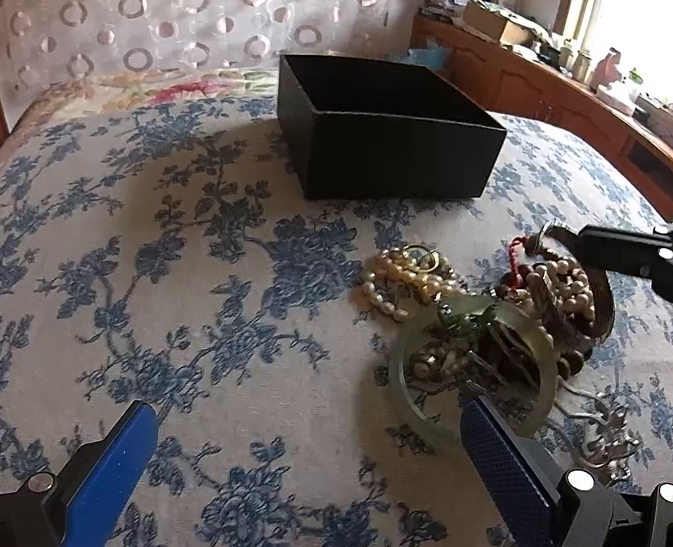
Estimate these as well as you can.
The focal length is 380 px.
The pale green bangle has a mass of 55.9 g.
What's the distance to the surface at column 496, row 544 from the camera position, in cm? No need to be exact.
about 10 cm
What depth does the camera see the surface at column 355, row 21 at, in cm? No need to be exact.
about 180 cm
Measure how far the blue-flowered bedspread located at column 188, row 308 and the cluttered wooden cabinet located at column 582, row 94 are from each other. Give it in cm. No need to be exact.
about 156 cm
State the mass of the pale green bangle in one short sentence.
The pale green bangle has a mass of 55.9 g.
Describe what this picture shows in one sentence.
A gripper reaches over a blue-flowered cloth where a pile of jewellery, including bangles and pearl-like beads, lies in front of an open black box, with a cluttered wooden cabinet behind.
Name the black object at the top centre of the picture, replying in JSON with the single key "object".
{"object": "open box"}
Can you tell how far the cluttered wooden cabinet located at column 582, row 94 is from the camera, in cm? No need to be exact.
about 110 cm
